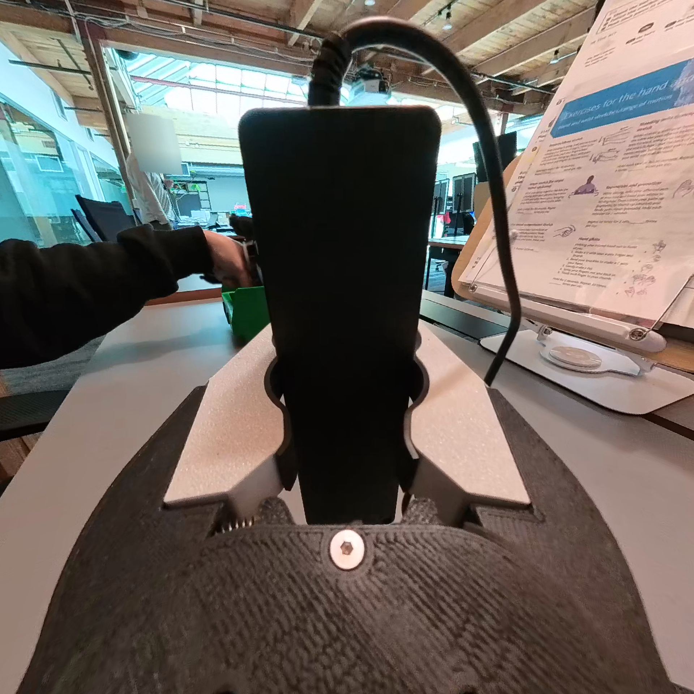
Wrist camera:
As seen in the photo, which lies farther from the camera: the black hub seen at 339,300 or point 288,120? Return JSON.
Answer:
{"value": "black hub seen at 339,300"}
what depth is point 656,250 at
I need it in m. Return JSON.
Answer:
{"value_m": 0.28}
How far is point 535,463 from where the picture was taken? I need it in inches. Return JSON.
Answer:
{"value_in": 3}
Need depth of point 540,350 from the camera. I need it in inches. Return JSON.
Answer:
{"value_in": 18}
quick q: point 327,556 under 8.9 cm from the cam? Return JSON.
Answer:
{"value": true}
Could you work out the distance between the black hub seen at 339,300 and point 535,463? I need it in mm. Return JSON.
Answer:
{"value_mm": 65}
